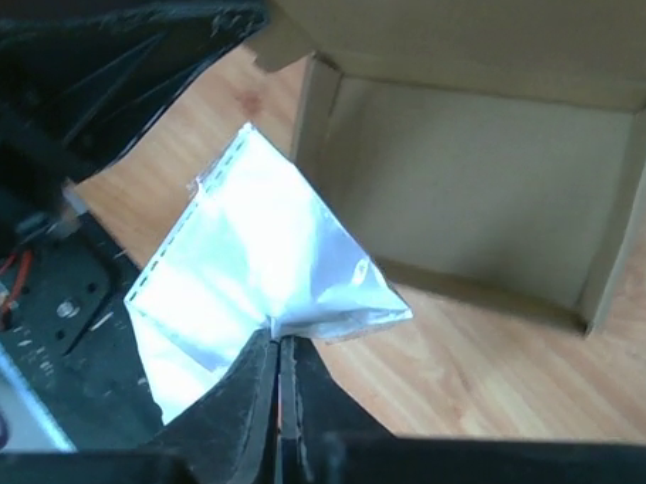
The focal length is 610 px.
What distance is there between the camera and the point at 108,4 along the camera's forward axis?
0.543 ft

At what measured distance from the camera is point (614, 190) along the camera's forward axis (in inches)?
9.88

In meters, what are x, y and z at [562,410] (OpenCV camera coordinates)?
(0.102, 0.072, 0.263)

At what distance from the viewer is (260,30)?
216 millimetres

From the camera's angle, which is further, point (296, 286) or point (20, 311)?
point (20, 311)

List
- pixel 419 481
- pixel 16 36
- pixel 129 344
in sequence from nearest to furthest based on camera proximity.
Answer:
1. pixel 419 481
2. pixel 16 36
3. pixel 129 344

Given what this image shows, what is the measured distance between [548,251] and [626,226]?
35 millimetres

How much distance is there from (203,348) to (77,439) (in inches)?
10.93

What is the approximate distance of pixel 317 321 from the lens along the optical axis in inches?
5.04

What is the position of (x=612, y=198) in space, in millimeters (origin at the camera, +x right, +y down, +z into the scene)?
(115, -17, 251)

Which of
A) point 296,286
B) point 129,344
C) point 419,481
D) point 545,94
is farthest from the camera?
point 129,344

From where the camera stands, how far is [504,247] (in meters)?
0.268

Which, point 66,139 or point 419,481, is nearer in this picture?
point 419,481

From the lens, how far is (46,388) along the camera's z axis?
37.4 cm

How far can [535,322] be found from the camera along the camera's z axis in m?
0.253

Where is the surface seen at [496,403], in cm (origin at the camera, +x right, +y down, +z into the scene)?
(7.7, 7.2, 27.4)

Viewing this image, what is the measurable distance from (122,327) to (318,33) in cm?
21.3

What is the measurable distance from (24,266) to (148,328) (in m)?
0.280

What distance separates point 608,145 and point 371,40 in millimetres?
104

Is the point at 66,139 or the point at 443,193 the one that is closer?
the point at 66,139

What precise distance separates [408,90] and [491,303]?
0.338 ft

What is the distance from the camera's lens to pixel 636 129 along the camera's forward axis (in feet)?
0.794

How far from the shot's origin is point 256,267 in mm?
129
